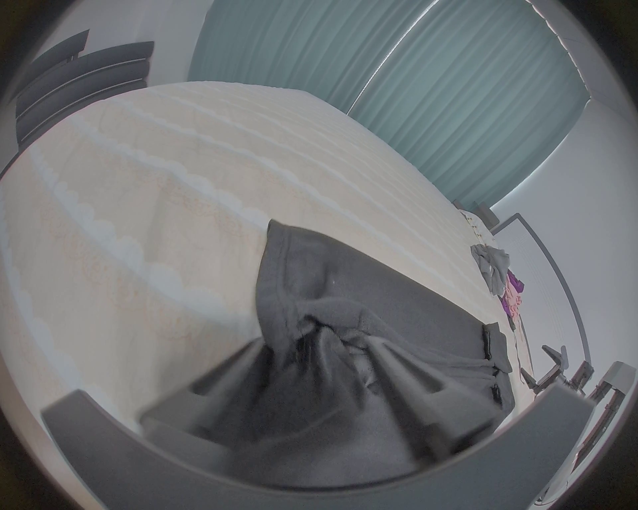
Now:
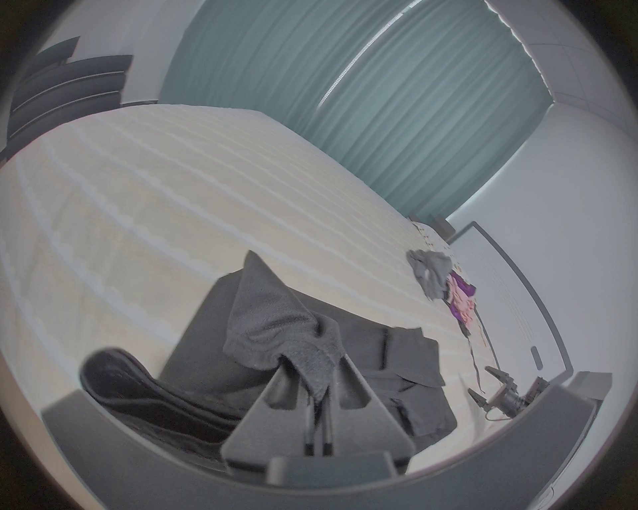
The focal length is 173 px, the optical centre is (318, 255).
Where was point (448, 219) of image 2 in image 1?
[492, 208]
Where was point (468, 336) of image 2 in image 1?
[513, 330]
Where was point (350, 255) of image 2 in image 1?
[449, 256]
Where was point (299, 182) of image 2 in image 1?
[390, 175]
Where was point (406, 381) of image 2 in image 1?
[495, 368]
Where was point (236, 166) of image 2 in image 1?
[344, 158]
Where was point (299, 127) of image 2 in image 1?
[345, 108]
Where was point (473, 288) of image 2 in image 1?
[521, 284]
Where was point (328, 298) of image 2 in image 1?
[455, 302]
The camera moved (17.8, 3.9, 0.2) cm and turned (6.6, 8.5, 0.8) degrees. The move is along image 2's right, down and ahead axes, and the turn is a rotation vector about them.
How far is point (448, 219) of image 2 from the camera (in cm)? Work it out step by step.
In image 1: (492, 208)
Lens distortion: too large to triangulate
Depth by eye ≈ 158.2 cm
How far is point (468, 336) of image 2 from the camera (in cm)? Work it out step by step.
In image 1: (513, 330)
Lens distortion: too large to triangulate
Depth by eye ≈ 55.6 cm
